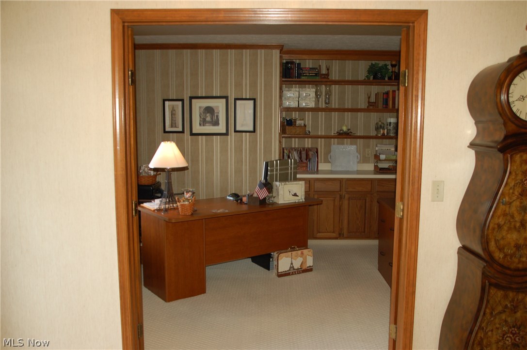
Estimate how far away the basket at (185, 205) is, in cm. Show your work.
Edge pixels: (177, 204), (194, 204)
Physical span ≈ 15.3 cm
Span in pixels = 194 - 177 = 17 px
Focal length ≈ 450 px
Depth = focal length · physical span / span in pixels = 450 · 15.3 / 17 = 405.0 cm
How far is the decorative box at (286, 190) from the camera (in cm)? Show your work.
Edge pixels: (272, 192), (305, 192)
Physical span ≈ 32.1 cm
Span in pixels = 305 - 272 = 33 px
Depth = focal length · physical span / span in pixels = 450 · 32.1 / 33 = 437.7 cm
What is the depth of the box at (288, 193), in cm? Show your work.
Edge pixels: (272, 192), (305, 192)
Physical span ≈ 32.1 cm
Span in pixels = 305 - 272 = 33 px
Depth = focal length · physical span / span in pixels = 450 · 32.1 / 33 = 437.7 cm
